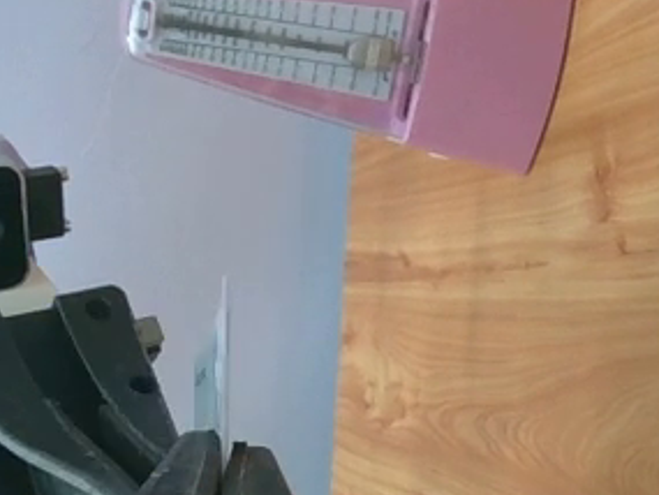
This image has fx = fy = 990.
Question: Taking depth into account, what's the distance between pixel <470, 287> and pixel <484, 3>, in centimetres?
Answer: 15.7 cm

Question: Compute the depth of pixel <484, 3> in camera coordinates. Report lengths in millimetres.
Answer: 470 mm

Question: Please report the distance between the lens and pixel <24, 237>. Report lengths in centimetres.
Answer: 30.6 cm

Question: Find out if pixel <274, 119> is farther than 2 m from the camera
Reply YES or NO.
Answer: NO

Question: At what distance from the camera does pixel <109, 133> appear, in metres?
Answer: 0.749 m

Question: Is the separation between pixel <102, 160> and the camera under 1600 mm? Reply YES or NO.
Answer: YES

